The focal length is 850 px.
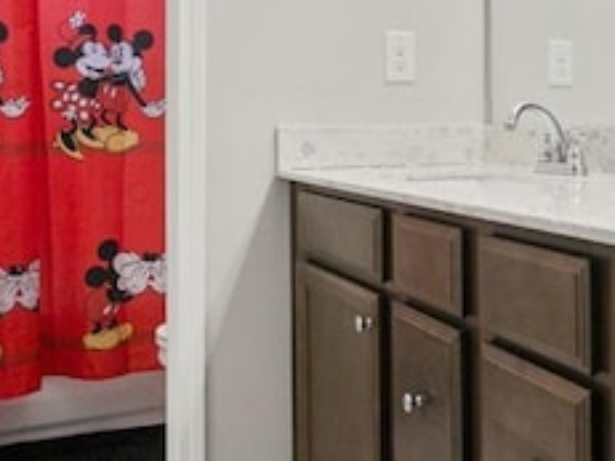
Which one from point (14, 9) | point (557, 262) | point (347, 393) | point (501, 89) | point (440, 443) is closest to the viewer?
point (557, 262)

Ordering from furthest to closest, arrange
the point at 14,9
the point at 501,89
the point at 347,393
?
the point at 14,9
the point at 501,89
the point at 347,393

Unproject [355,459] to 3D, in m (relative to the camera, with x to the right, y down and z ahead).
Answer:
(0.10, 0.41, 1.61)

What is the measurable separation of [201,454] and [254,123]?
27.8 inches

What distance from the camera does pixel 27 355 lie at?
2.70 meters

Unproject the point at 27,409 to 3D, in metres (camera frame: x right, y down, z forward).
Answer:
(-0.80, 0.51, 2.81)

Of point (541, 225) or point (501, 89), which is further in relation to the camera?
point (501, 89)

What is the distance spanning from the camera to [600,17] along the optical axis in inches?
69.0

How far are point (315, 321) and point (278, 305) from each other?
185mm

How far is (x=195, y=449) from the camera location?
76.5 inches

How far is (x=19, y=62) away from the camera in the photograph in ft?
8.58

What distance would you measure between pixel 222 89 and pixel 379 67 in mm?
369

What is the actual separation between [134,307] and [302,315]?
1.06 meters

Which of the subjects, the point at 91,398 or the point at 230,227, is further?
the point at 91,398

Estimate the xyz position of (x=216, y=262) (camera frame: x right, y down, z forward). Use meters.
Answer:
(-0.18, 0.06, 1.91)

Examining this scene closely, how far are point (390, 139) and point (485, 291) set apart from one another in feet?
2.97

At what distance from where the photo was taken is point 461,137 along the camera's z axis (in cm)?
204

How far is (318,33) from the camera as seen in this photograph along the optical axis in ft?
6.24

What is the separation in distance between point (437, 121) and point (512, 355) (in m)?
1.03

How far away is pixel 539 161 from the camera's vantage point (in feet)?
6.05

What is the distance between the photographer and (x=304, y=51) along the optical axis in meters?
1.90

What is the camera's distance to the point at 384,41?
6.42ft

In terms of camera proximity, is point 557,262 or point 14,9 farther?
point 14,9
